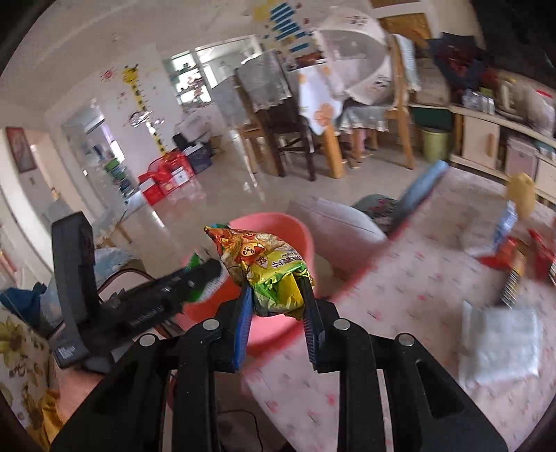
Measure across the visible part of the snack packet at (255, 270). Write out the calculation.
True size ≈ 3.8 cm
Endpoints: (237, 283), (290, 246)
Size in the image = √((290 - 237)² + (283 - 246)²) = 65 px
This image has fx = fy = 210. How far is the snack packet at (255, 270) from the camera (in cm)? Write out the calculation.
Distance = focal length × true size / size in the image = 210 × 3.8 / 65 = 12.3 cm
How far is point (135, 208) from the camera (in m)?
2.855
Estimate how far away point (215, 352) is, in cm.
6.7
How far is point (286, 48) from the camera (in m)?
1.744
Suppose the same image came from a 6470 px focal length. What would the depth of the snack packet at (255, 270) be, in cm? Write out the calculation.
Distance = focal length × true size / size in the image = 6470 × 3.8 / 65 = 378.2 cm
